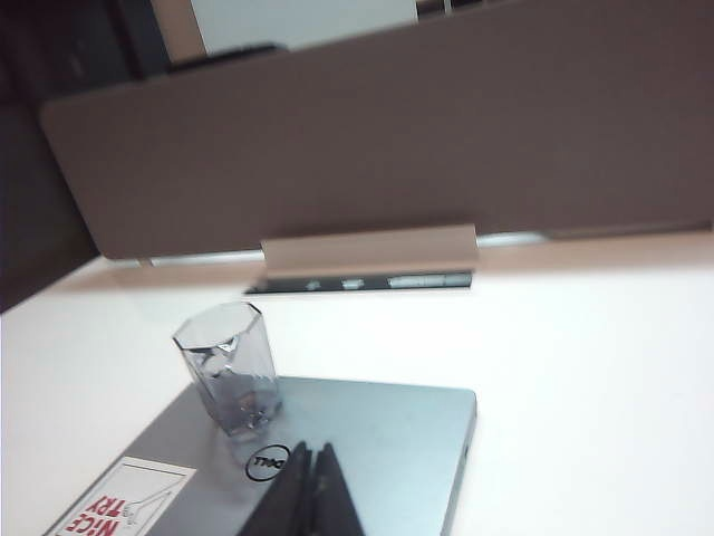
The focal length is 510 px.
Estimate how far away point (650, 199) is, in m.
0.694
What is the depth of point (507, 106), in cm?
68.3
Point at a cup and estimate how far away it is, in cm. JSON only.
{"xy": [224, 346], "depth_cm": 43.3}
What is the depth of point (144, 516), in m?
0.418
